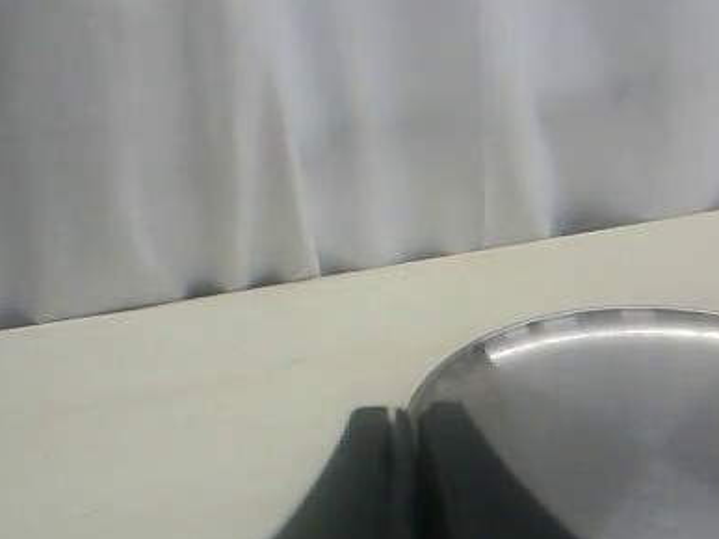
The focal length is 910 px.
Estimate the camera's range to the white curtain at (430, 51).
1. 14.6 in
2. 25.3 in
2
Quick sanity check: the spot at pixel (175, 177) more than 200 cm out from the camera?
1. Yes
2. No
2
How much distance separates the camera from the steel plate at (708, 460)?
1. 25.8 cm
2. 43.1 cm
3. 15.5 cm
2
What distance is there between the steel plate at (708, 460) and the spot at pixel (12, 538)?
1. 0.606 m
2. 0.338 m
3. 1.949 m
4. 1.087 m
2
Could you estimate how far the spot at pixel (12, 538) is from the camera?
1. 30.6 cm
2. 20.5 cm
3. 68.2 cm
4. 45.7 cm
4
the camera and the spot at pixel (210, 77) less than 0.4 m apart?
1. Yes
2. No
2
